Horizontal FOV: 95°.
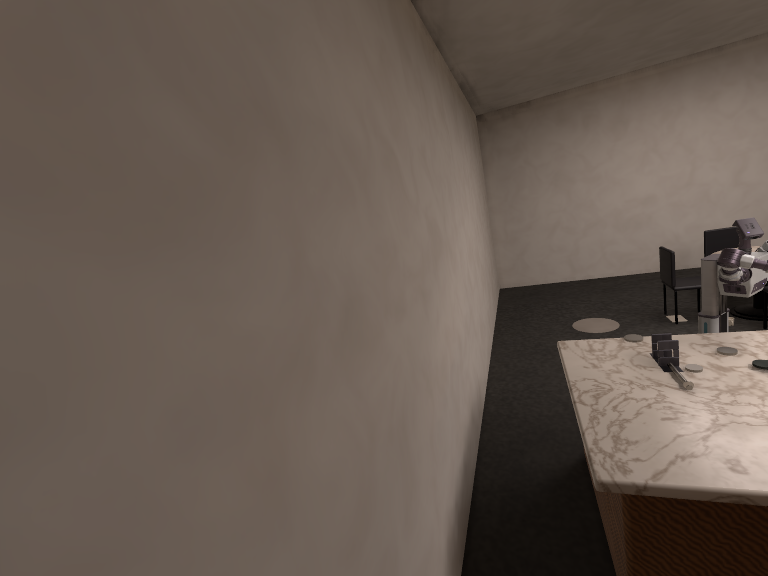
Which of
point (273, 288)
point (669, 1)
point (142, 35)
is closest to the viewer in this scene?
point (142, 35)

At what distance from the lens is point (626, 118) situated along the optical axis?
6128 mm

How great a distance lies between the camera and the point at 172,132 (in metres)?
0.614

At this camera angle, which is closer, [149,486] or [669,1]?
[149,486]

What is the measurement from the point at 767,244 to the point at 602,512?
2046mm

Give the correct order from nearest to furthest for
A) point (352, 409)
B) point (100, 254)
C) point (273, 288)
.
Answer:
point (100, 254)
point (273, 288)
point (352, 409)

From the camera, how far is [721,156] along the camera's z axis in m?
5.849

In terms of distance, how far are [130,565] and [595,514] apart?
2.652 meters

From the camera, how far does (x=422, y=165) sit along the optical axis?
7.572 ft

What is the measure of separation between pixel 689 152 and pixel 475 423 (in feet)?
20.561

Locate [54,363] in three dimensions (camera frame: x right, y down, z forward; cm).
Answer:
(-39.7, 9.1, 42.8)

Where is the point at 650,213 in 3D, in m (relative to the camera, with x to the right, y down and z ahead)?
(4.782, -1.337, 6.376)

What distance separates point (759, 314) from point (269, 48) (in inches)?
227.75

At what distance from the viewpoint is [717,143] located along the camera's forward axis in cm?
582.3

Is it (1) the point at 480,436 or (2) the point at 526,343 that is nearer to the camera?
(1) the point at 480,436

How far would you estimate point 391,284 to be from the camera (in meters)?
1.529

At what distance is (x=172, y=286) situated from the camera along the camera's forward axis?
0.582 m

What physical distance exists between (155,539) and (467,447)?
2.453 metres

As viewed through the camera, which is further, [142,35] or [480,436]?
[480,436]

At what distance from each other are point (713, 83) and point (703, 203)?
6.137 feet

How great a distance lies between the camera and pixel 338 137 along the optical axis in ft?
3.979

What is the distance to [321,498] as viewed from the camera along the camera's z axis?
0.893 meters

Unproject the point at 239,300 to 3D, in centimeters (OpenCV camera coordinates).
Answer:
(-29.0, 2.5, 71.4)
